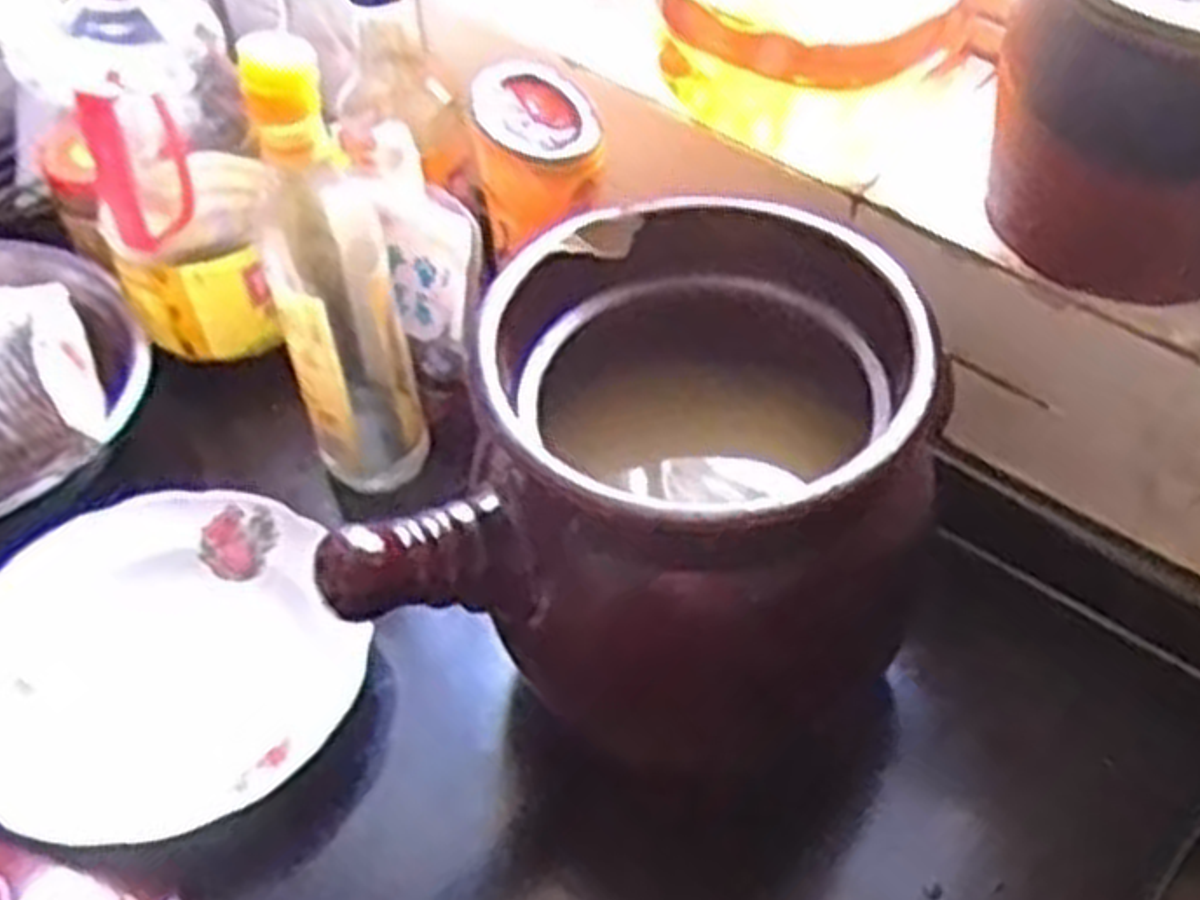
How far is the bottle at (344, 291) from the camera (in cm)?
68.4
